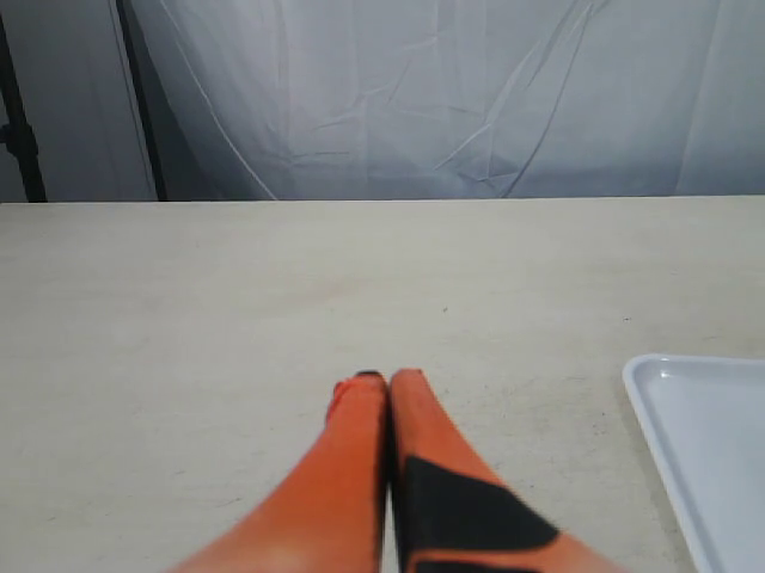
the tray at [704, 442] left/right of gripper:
right
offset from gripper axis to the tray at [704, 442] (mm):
204 to the right, 169 down
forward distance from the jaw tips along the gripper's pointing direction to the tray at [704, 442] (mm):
211
